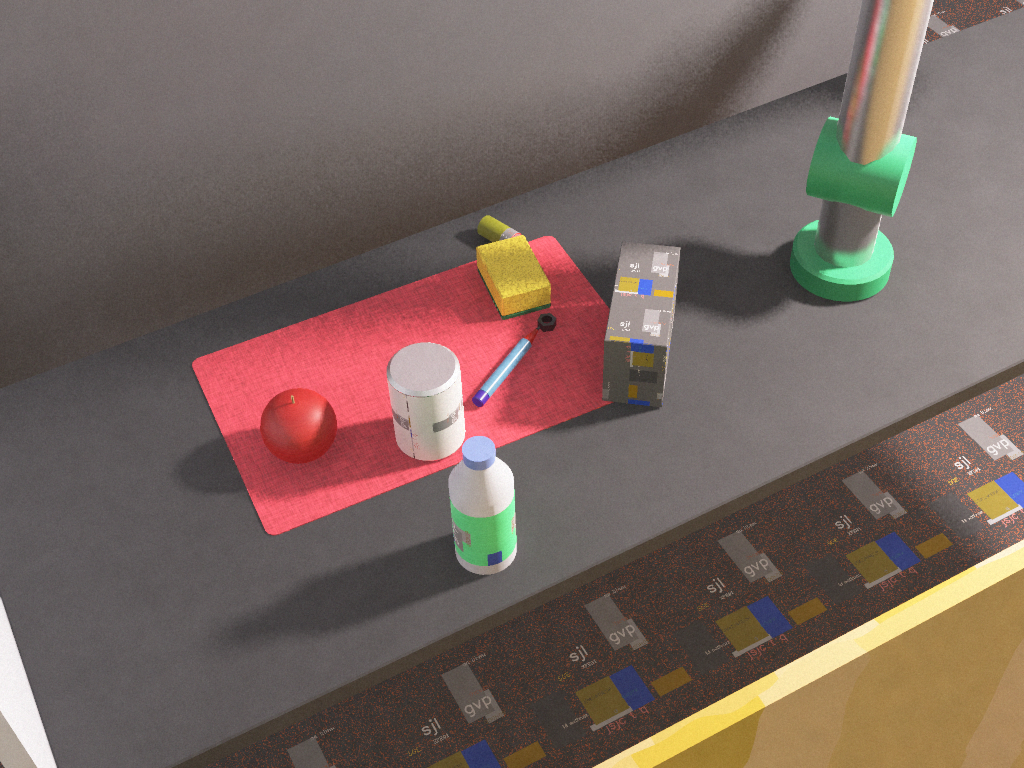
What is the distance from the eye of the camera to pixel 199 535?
4.385 feet

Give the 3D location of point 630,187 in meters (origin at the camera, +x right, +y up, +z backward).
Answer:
(0.150, 0.248, -1.678)

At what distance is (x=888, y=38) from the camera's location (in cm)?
130.1

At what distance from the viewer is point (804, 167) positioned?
169.5 cm

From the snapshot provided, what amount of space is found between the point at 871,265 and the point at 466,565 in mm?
597

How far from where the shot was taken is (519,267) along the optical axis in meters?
1.528

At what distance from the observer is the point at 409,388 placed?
4.302 ft

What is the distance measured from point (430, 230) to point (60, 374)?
0.467 meters

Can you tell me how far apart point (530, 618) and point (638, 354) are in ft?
3.494

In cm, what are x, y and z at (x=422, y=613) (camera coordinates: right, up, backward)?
(-8.6, -21.9, -126.8)

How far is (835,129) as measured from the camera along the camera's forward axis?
4.688ft

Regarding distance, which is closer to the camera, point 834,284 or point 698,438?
point 698,438

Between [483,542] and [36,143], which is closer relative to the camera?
[483,542]

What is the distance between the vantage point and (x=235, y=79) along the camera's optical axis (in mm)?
1624

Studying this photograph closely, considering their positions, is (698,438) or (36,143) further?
(36,143)

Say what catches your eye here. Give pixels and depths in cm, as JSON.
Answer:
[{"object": "can", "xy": [426, 401], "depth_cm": 131.5}, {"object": "bottle", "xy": [483, 509], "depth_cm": 121.6}]

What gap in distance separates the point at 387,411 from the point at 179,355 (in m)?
0.259

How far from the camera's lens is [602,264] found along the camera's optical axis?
5.199ft
